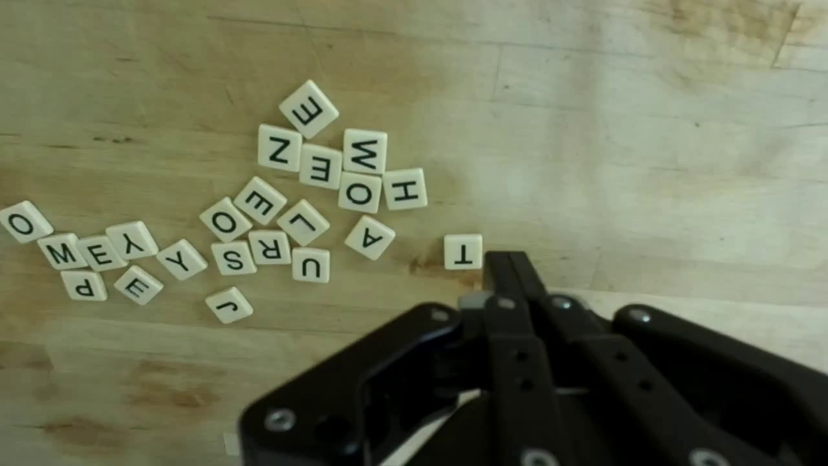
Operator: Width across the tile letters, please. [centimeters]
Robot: 1.9
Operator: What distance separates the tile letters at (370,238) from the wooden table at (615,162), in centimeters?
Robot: 11.8
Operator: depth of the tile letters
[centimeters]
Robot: 23.3
